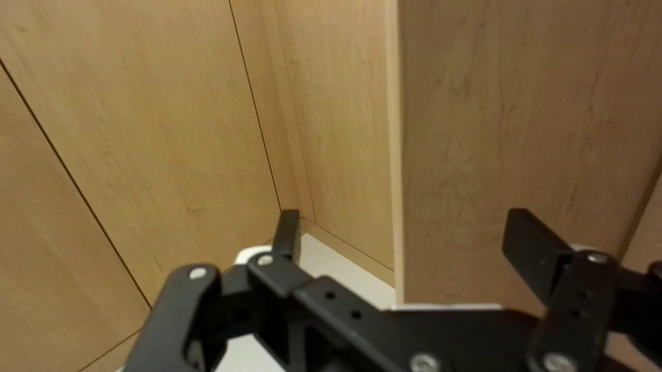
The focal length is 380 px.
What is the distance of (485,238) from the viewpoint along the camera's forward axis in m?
0.394

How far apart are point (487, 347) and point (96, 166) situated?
811 millimetres

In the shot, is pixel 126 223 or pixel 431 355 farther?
pixel 126 223

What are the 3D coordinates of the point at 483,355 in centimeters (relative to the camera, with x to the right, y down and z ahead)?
(3.2, 3.6, 8.1)

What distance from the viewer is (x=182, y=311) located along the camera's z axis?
3.59 inches

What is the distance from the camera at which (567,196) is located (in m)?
0.417

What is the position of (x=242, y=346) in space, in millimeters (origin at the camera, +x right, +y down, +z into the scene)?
(-212, 376, 890)

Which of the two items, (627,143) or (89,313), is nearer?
(627,143)

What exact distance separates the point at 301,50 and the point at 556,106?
59.3 centimetres

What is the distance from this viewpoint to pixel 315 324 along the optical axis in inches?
3.42

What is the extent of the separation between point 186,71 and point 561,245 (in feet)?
2.638

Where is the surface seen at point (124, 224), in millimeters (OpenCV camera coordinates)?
(-441, 80, 803)

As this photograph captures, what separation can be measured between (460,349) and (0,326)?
0.921m

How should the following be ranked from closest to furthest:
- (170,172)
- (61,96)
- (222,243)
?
(61,96) < (170,172) < (222,243)

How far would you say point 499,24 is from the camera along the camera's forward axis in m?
0.271

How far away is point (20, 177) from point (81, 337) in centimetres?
37.9

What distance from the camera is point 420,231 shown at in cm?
35.1

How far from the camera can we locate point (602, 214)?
46.8cm

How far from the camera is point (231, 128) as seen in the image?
90.4 cm

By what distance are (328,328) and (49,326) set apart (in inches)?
36.32

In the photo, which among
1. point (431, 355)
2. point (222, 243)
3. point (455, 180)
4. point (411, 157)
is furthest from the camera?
point (222, 243)

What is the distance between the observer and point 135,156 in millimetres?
772

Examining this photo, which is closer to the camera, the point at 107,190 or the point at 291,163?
the point at 107,190
